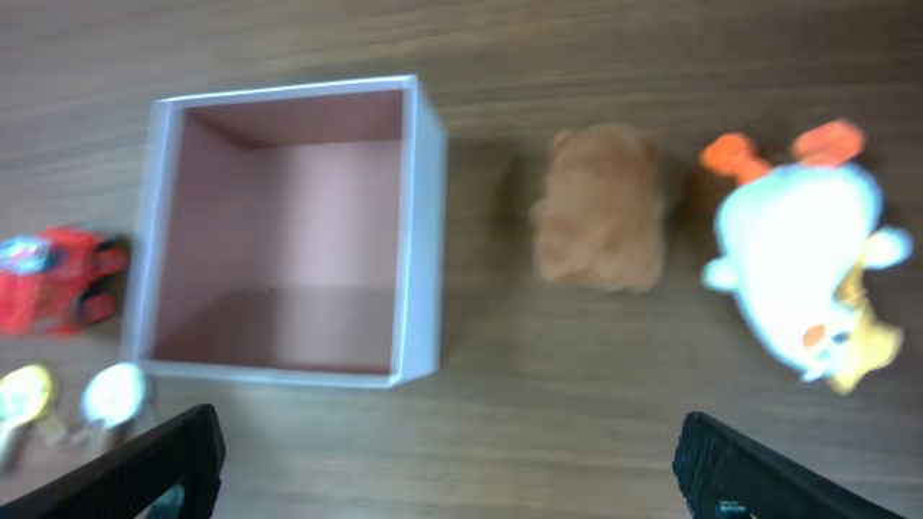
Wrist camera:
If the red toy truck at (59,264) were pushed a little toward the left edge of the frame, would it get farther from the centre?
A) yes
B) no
A)

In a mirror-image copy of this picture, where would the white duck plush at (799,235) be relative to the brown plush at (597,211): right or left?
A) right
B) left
B)

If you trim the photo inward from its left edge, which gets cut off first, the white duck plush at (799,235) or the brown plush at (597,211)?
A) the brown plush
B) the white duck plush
A)

